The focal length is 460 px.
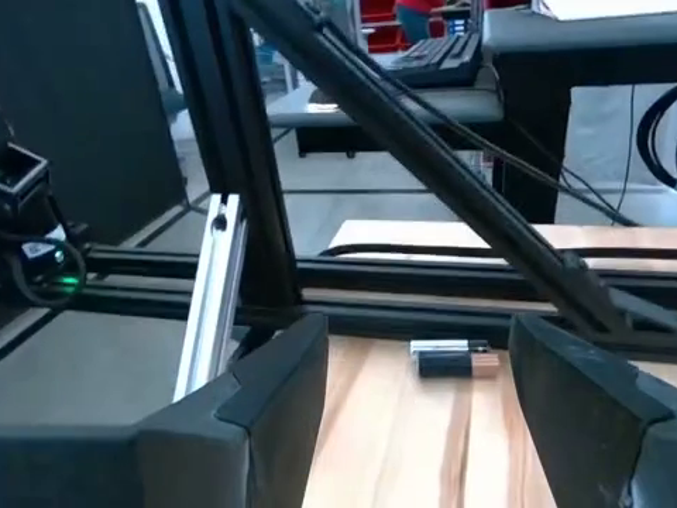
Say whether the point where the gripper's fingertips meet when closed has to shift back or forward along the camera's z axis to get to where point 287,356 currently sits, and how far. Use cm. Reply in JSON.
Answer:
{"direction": "back", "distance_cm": 2.7}

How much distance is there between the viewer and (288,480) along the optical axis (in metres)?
0.077

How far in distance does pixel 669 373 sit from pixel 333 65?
0.260 metres

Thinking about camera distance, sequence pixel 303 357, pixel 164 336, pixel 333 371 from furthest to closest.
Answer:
pixel 164 336
pixel 333 371
pixel 303 357

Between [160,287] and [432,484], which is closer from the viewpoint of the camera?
[432,484]

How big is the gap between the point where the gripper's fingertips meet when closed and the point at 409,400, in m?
0.177

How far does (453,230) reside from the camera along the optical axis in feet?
1.373

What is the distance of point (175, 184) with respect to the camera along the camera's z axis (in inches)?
108.67

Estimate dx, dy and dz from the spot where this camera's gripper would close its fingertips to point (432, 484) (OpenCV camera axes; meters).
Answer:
(0.027, 0.094, 0.113)

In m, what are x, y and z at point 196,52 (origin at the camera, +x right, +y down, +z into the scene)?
(-0.076, -0.108, 0.252)

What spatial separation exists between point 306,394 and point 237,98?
0.220 metres

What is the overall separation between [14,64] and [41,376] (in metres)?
1.198

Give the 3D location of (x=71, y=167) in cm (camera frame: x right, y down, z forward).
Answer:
(-118.6, -38.7, 212.9)

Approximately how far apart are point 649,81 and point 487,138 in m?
0.196

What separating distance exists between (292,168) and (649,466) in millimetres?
3174

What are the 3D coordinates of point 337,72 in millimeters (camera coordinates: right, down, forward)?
(0, -93, 237)

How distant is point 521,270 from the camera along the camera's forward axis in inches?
10.41

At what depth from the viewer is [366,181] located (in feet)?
9.137

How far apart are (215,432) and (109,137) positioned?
100.86 inches

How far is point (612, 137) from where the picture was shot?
1161 mm

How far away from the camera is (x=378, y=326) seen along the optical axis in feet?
1.047

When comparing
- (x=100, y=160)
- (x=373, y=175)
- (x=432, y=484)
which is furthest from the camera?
(x=373, y=175)

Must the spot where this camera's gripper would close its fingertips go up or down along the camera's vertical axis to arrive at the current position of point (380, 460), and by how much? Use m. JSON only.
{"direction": "down", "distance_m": 0.089}

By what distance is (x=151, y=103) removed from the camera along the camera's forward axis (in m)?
2.535

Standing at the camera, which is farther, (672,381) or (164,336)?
(164,336)

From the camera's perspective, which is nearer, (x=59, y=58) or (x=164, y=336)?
(x=164, y=336)

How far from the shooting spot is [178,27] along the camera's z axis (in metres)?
0.247
